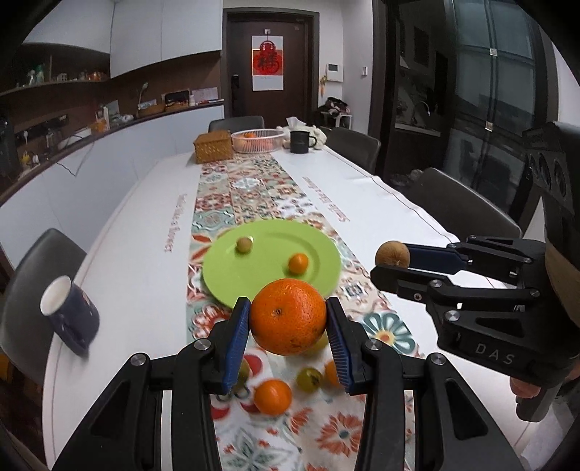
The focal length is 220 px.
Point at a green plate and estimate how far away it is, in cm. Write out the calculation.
Location: (232, 274)
Edge pixels: (202, 269), (338, 252)
Apparent size = sqrt((338 - 202)**2 + (269 - 252)**2) = 137 px
Physical size ~ 21.8 cm
Distance from the camera = focal length * physical size / apparent size = 220 * 21.8 / 137 = 35.0 cm
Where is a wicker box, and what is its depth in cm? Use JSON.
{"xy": [212, 146], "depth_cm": 80.5}
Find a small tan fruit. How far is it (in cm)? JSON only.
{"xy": [393, 252], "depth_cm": 13.3}
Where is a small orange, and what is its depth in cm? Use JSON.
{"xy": [272, 396], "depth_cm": 17.4}
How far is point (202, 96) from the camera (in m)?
1.612
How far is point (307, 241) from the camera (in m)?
0.392
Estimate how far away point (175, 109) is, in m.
1.474
